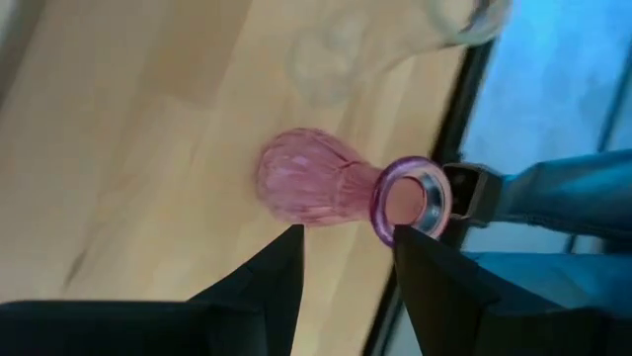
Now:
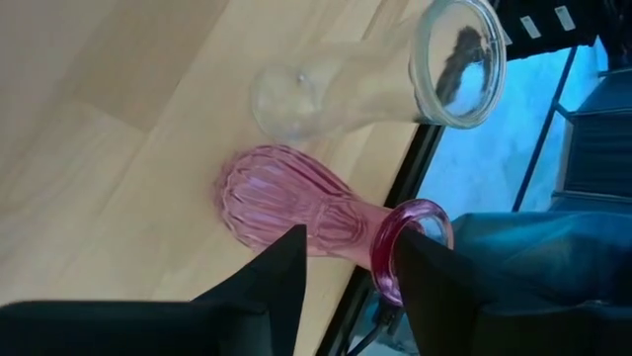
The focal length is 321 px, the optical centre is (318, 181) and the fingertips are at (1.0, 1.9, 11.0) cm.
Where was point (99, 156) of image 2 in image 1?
[170, 143]
